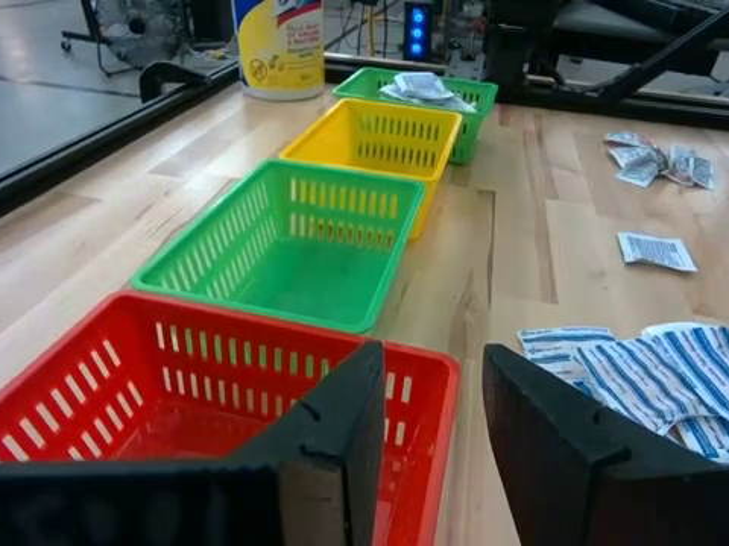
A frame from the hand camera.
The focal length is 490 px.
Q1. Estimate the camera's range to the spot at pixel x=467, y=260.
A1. Close to 38.9cm.

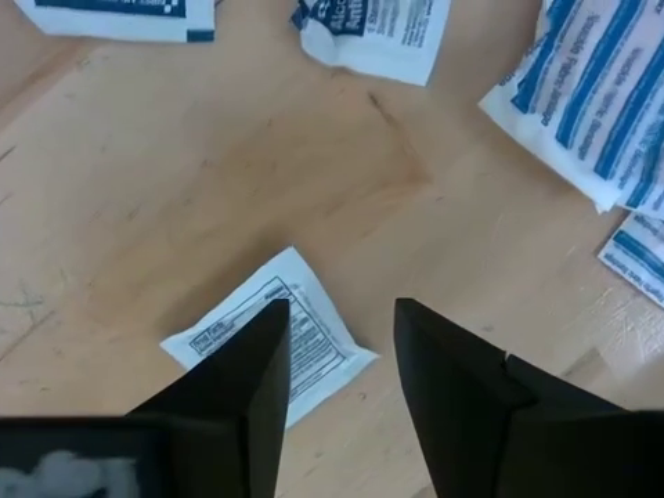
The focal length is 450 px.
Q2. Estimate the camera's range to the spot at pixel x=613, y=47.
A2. Close to 13.7cm.

